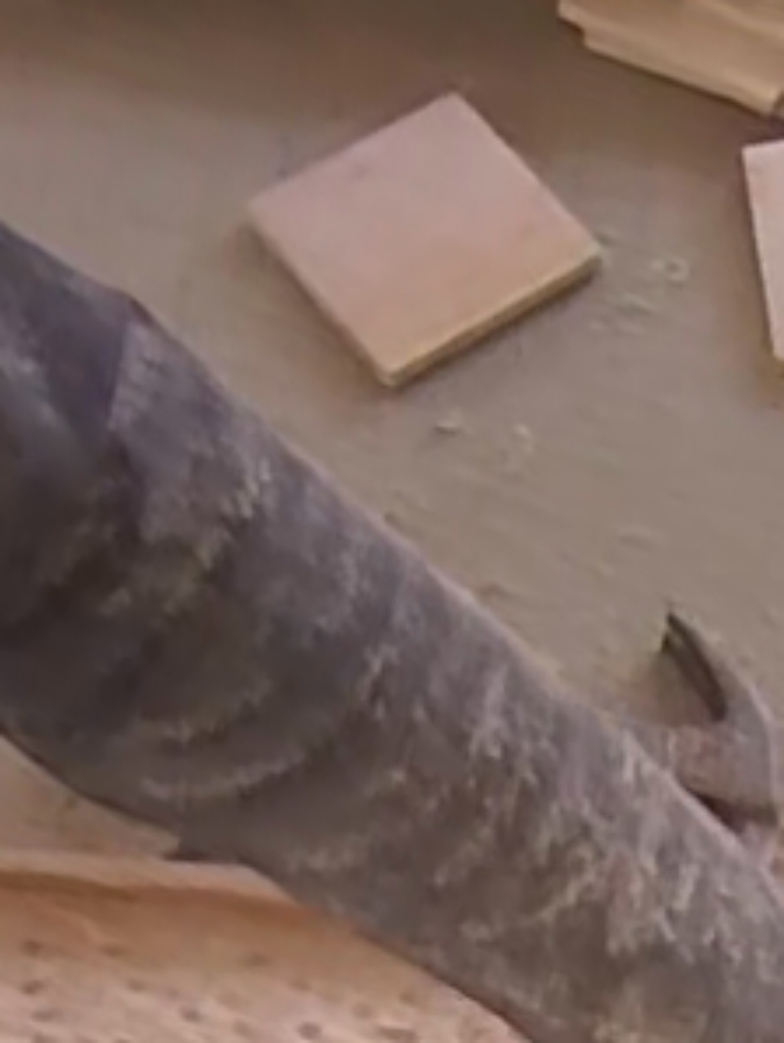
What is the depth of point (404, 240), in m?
0.769
